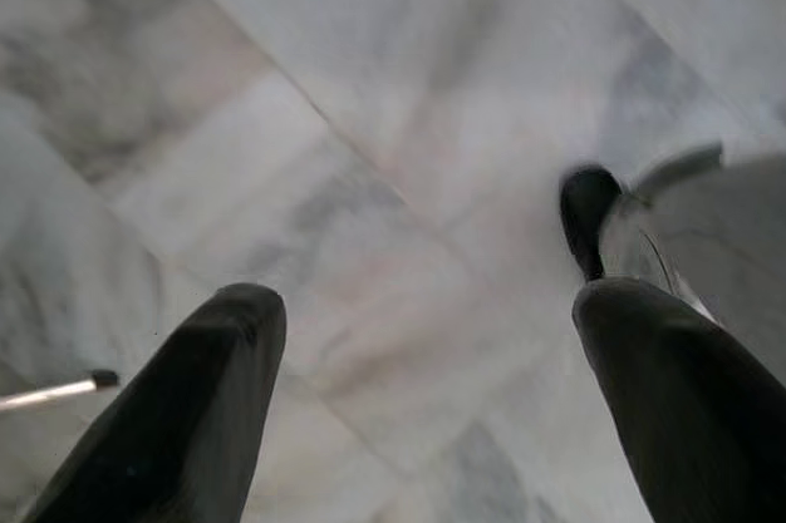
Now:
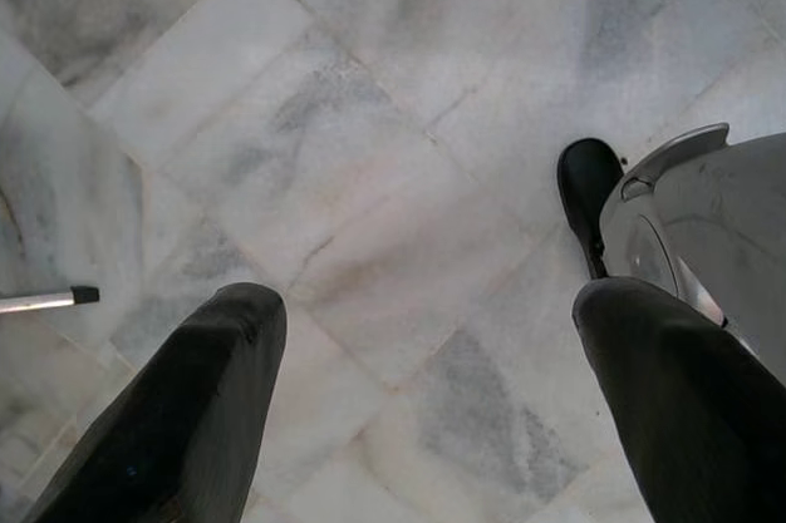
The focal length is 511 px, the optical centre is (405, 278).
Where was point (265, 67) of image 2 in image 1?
[283, 170]
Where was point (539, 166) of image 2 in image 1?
[551, 270]
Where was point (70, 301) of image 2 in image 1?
[91, 386]
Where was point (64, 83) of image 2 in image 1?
[88, 179]
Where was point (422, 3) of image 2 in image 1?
[437, 113]
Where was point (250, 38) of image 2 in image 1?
[268, 142]
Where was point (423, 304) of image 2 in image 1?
[438, 397]
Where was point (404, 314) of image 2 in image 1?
[420, 406]
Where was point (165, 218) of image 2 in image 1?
[184, 310]
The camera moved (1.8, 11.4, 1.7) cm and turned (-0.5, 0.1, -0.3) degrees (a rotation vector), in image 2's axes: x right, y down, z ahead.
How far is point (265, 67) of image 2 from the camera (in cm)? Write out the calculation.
Match in image 1: (283, 170)
Lens distortion: small
With the camera's turn undone = (283, 170) rotated by (0.5, -0.1, 0.3) degrees = (282, 165)
Parallax in y = 165 − 67 = 98 px
Pixels from centre = 165 − 278 = -113 px
Depth = (focal length × move down − pixels from centre × move ahead) / parallax = (511 × 11.4 − (-113) × 1.7) / 98 = (5825.4 − (-192.1)) / 98 = 6017.5 / 98 = 61.4 cm
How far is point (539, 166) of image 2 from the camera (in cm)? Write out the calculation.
Match in image 1: (551, 270)
Lens distortion: small
With the camera's turn undone = (551, 270) rotated by (0.5, -0.1, 0.3) degrees = (550, 266)
Parallax in y = 266 − 166 = 100 px
Pixels from centre = 266 − 278 = -12 px
Depth = (focal length × move down − pixels from centre × move ahead) / parallax = (511 × 11.4 − (-12) × 1.7) / 100 = (5825.4 − (-20.4)) / 100 = 5845.8 / 100 = 58.5 cm
